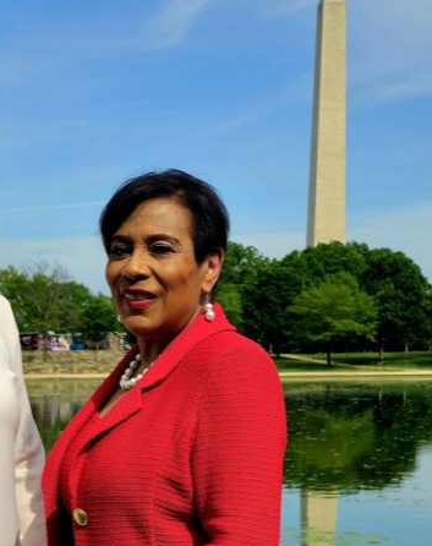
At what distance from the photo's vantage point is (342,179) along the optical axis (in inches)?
1824

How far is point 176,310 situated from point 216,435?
30 centimetres

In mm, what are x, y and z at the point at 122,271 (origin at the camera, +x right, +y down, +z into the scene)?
(-182, -3, 2041)

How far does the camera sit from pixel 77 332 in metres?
45.5

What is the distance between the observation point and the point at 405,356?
51.2 metres

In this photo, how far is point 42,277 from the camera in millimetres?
45914

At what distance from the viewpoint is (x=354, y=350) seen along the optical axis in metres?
52.0

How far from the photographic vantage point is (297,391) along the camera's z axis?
31151mm

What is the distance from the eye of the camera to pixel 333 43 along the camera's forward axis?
44.1m

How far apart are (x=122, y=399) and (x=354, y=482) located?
1121 cm

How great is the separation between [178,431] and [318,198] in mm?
45333

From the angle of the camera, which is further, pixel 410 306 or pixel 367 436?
pixel 410 306

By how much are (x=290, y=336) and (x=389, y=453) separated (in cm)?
3216

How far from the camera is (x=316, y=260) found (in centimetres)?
4737

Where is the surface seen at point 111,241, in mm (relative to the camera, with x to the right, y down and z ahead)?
(-210, -63, 2111)

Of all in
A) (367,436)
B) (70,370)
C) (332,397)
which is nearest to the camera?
(367,436)

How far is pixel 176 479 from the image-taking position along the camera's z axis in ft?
6.12

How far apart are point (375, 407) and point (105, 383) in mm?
23576

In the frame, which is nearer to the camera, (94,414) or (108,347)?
(94,414)

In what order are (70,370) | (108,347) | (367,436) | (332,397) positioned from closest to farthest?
(367,436) < (332,397) < (70,370) < (108,347)

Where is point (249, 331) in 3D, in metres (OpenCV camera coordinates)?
(1.50, 2.67, 48.94)

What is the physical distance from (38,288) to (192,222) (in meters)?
44.1
